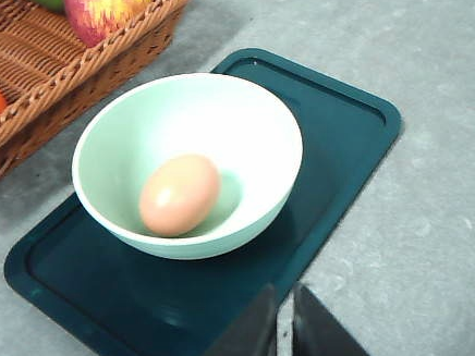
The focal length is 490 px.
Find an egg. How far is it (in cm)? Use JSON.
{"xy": [179, 195], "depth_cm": 29.8}
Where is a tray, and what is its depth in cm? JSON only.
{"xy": [340, 132], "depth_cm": 38.0}
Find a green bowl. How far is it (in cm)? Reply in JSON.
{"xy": [255, 166], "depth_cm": 33.3}
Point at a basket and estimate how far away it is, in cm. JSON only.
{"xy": [29, 54], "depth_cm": 42.8}
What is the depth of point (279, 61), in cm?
42.1
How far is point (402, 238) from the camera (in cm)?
32.6
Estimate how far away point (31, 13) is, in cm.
46.3
